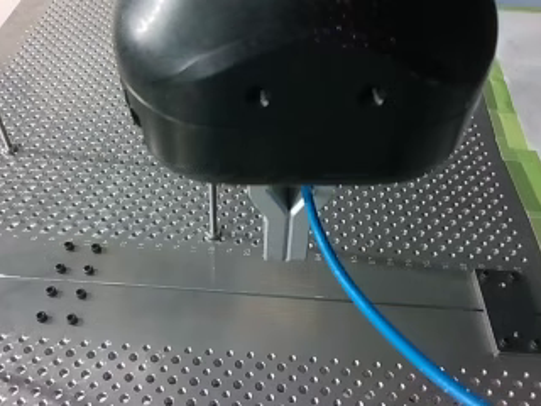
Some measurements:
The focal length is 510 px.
How far away does the point at 92,322 sit from the point where this was shot (millimetres)?

500

Camera-to-point at 335,308 range (millimetres)?

531

am i right that the point at 70,27 is further from camera than the point at 300,273
(Y/N)

Y.

camera to the point at 48,244 distance pls
[millimetres]

563

Looking at this photo, what's the depth of the point at 32,230 (millimetres)?

575

how far apart the point at 32,230 and the point at 335,308
[millimetres]

349

What distance is there between the point at 48,244 and the point at 70,27 (millimetres)?

489

